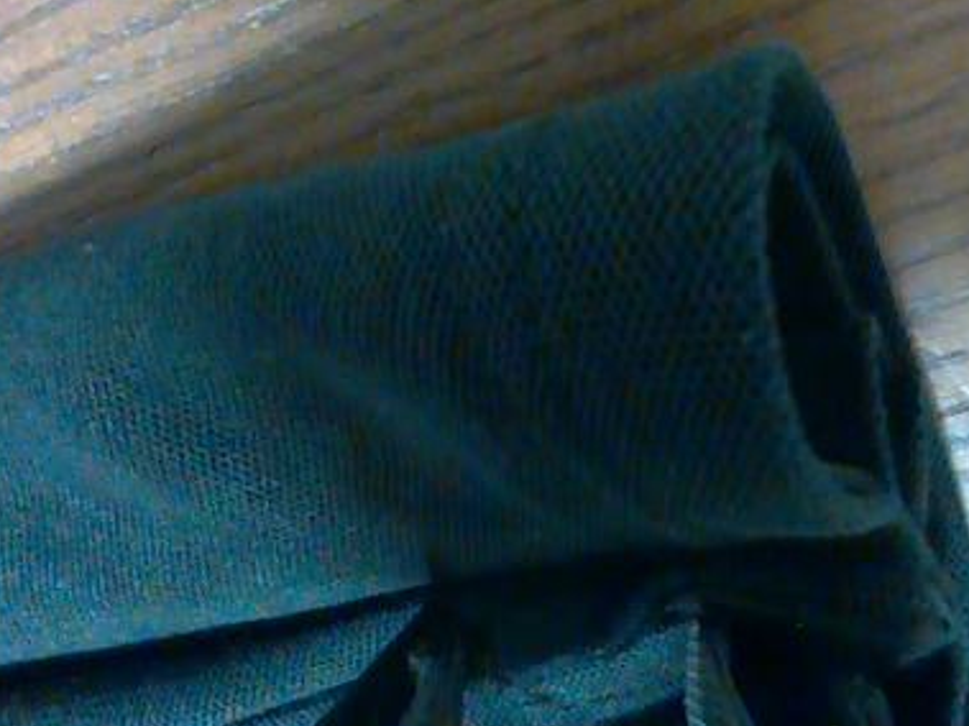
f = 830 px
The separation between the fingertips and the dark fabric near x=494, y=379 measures 0.038 m.
